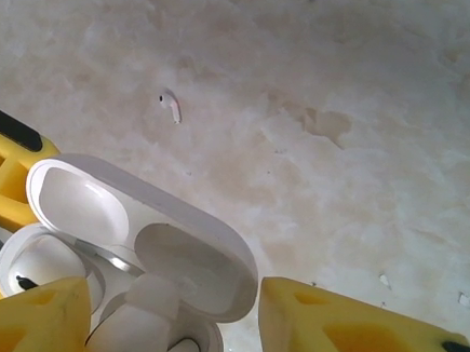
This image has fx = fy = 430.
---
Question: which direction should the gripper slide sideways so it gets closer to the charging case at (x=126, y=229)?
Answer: left

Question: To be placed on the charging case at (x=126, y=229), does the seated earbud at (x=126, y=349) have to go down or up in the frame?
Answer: up

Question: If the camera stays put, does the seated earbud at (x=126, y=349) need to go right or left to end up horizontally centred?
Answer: right

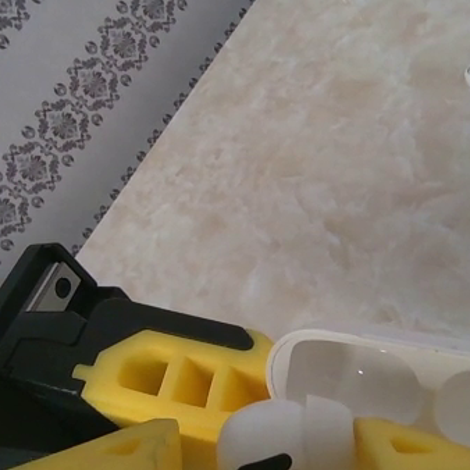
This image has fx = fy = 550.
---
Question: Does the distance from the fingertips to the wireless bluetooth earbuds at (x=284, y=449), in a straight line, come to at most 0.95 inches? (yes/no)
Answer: yes

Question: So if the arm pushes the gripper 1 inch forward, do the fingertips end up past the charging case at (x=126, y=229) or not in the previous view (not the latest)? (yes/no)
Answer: yes

